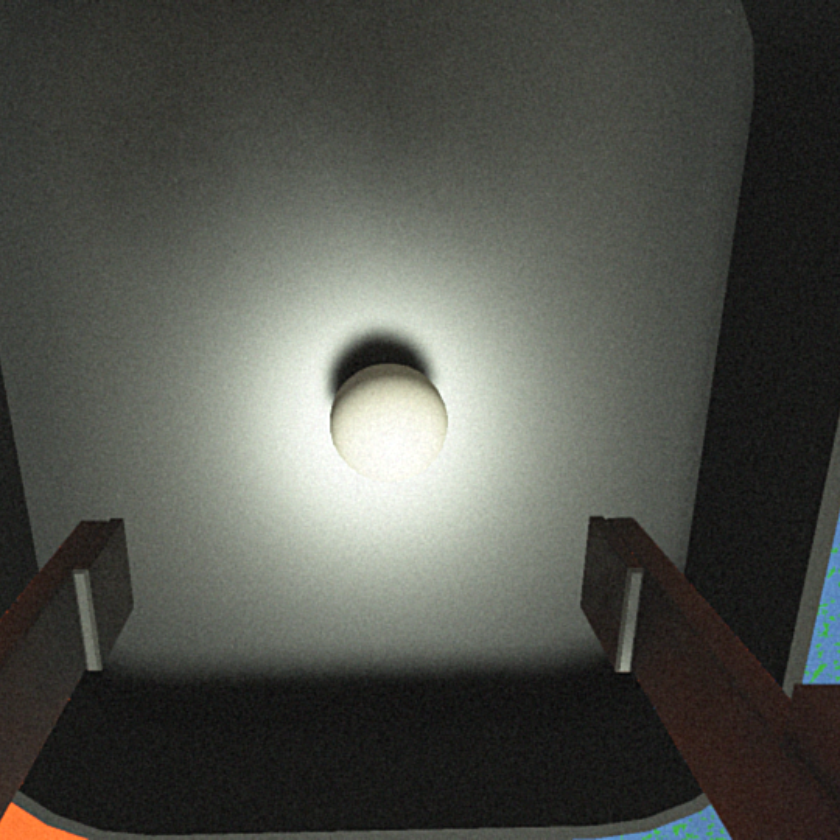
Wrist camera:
> How big is the gap between the gripper tips and the bin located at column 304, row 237? I need it in inches. No need to be exact. Answer in a sentence.
Distance from the claw tips to the bin is estimated at 6 in.
> Is the ball inside 2.2 in of the manipulator's finger tips? Answer yes or no.
No
> Determine whether point column 766, row 17 is within 3 in of the end-effector fingertips. Answer yes or no.
No
> How far off are the gripper fingertips from point column 699, row 187? I need it in inches. No need to be exact. Answer in a sentence.
Point column 699, row 187 lies roughly 8 in from the fingertips.
